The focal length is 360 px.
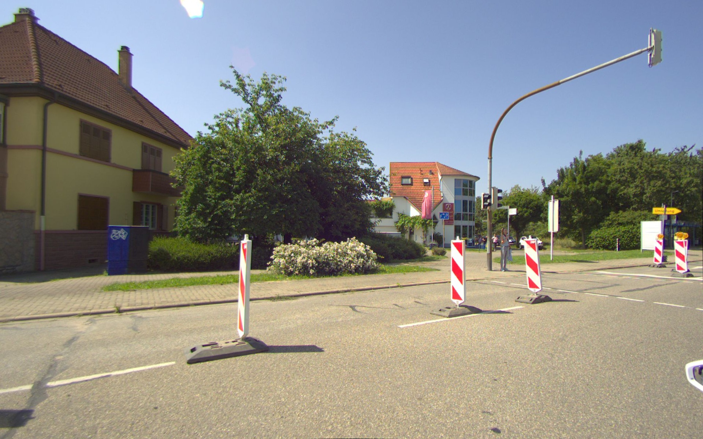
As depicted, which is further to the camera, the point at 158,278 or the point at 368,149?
the point at 368,149

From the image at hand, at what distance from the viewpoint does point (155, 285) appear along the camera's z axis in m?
8.45

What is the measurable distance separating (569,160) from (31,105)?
44.6 m

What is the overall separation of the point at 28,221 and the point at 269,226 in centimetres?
878

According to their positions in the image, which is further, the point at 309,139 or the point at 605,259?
the point at 605,259

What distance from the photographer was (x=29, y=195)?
13549 millimetres

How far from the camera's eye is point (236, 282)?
9142 mm

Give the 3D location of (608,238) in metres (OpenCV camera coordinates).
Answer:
(24.88, 1.51, 35.23)

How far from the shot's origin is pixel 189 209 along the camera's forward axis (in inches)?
590

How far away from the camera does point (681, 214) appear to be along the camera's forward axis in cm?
4021

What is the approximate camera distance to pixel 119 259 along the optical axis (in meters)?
12.0

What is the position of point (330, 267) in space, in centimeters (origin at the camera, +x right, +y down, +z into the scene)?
(-76, 141, 1171)

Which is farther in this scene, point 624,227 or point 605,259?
point 624,227

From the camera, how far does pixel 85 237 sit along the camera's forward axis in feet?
52.3

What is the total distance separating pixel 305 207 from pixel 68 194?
994 cm

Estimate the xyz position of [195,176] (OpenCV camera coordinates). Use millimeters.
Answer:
(-6410, -1778, 14562)

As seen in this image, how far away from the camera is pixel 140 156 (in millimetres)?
19478

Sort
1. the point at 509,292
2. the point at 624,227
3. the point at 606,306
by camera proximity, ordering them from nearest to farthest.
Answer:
the point at 606,306, the point at 509,292, the point at 624,227

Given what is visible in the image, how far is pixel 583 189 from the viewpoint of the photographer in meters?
36.8

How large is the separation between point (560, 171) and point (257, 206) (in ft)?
122

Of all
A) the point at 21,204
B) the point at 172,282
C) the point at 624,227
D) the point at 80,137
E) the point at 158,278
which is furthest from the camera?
the point at 624,227

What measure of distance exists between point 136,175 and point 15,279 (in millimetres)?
9287

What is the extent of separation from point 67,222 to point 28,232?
5.54ft
